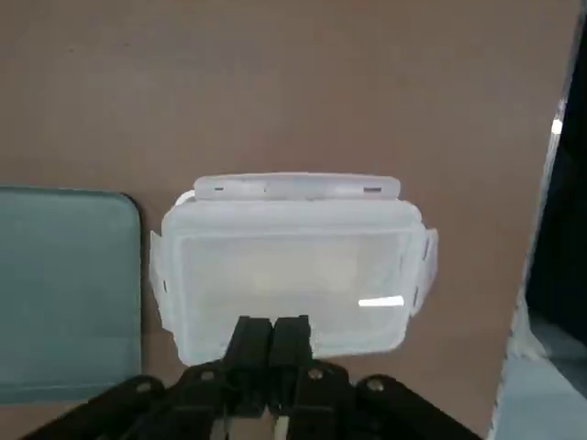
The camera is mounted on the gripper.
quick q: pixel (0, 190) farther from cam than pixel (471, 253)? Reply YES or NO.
NO

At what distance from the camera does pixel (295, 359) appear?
approximately 11.1 centimeters

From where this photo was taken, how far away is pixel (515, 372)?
approximately 59.6 centimeters

